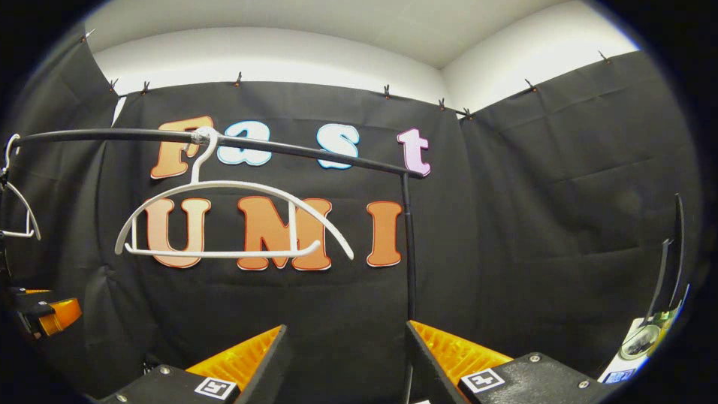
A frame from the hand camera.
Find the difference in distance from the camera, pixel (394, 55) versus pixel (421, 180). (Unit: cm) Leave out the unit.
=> 93.0
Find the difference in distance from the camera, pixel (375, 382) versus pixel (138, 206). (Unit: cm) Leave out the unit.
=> 13.3
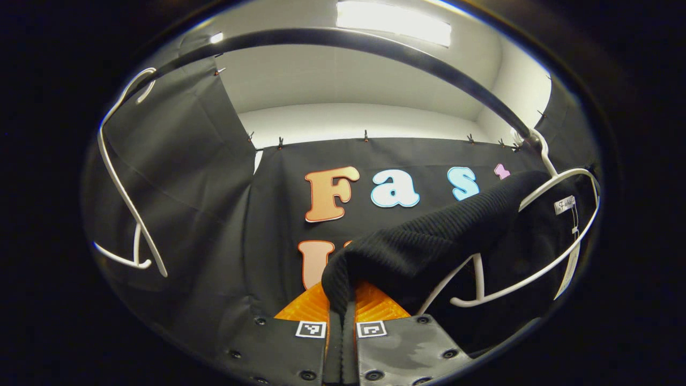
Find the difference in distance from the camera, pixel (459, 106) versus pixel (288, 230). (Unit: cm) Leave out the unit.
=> 72.9
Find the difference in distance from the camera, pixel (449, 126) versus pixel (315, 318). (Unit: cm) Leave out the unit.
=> 138.1
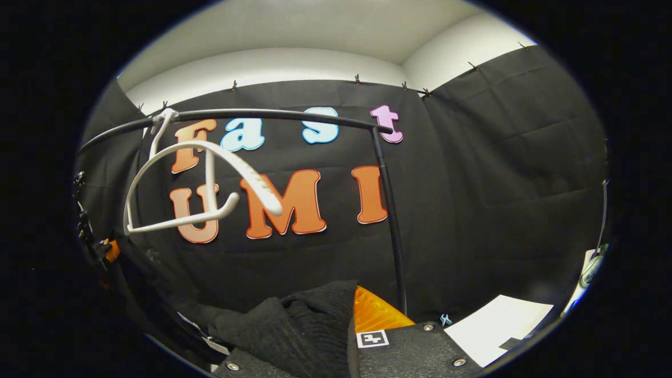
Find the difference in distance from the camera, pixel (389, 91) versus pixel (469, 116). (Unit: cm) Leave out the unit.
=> 20.0
